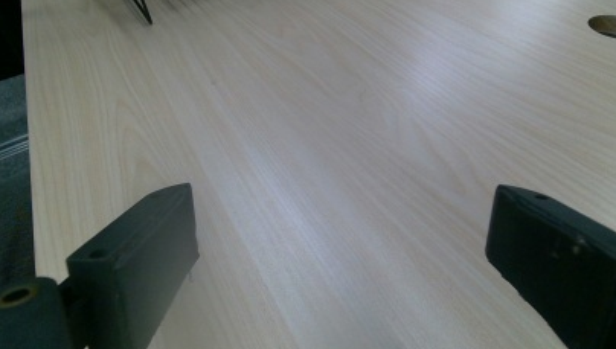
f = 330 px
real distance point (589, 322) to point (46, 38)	49.2 centimeters
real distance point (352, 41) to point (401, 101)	10.1 centimeters
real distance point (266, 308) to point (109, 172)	15.0 centimeters
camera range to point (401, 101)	26.2 centimeters
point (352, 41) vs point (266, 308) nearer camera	Point (266, 308)
